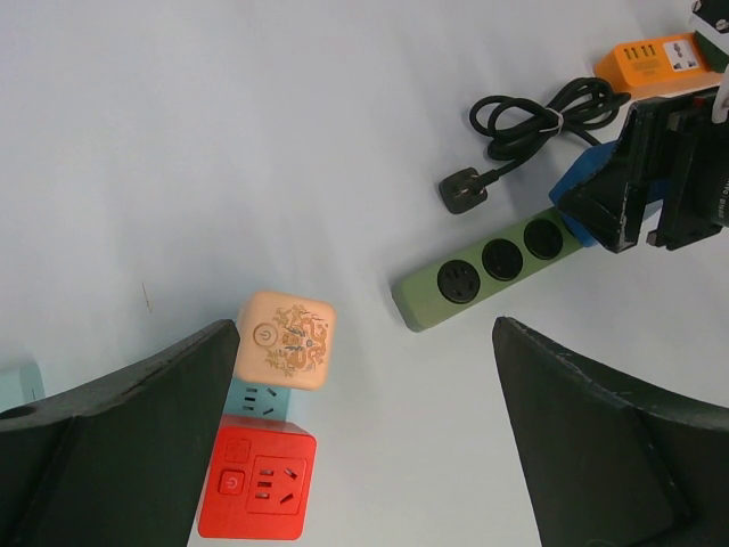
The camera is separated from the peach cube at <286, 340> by 271 millimeters.
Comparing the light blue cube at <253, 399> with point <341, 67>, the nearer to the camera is the light blue cube at <253, 399>.
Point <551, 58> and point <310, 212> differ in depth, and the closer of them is point <310, 212>.
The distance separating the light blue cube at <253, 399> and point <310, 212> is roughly 161 millimeters.
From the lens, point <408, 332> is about 378 millimeters away.
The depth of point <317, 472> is 342 millimeters.
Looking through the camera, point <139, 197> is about 359 millimeters away.
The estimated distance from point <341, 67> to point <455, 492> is 388 millimeters.
